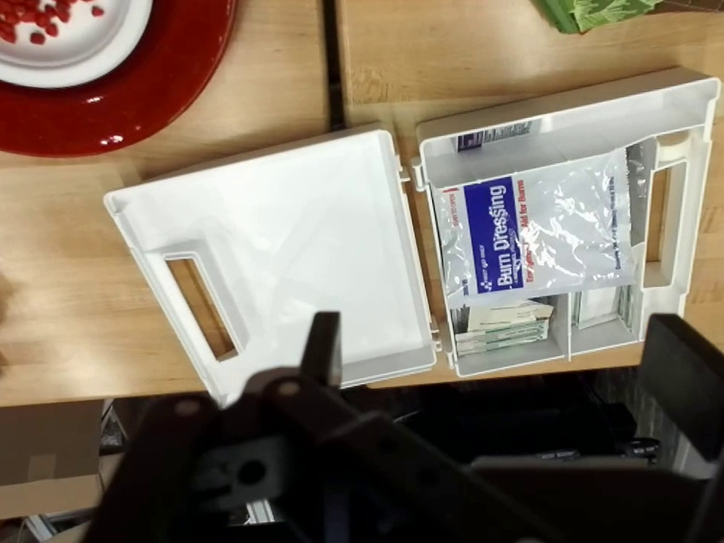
- the spot at pixel (x=256, y=100) depth: 389mm.
- the spot at pixel (x=653, y=81) camera distance: 375mm.
- depth of the spot at pixel (x=320, y=405): 109mm.
